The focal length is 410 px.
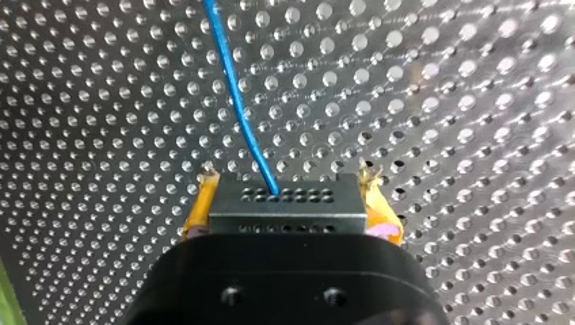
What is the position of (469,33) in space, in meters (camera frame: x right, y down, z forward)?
(0.101, -0.079, 0.229)

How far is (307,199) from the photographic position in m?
0.113

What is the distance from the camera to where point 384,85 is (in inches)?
9.96

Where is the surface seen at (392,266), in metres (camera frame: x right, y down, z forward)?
(0.021, 0.019, 0.082)

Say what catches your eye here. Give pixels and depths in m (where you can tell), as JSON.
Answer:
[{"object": "blue cable", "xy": [233, 87]}, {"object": "perforated worktop", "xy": [440, 102], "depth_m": 0.246}, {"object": "grey connector", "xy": [282, 206], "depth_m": 0.111}]

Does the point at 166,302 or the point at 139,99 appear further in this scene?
the point at 139,99

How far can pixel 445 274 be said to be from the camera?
282 mm

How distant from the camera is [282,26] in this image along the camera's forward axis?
260 mm

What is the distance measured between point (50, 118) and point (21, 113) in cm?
3.3

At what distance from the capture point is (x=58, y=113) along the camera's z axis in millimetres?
346

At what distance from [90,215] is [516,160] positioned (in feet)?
1.141

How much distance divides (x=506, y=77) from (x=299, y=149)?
13.3 cm

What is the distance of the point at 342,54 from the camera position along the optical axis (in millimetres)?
254

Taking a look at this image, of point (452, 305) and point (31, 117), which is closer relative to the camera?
point (452, 305)

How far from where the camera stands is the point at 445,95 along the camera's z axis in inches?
9.59

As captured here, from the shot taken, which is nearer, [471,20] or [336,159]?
[471,20]

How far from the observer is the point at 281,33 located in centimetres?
26.1
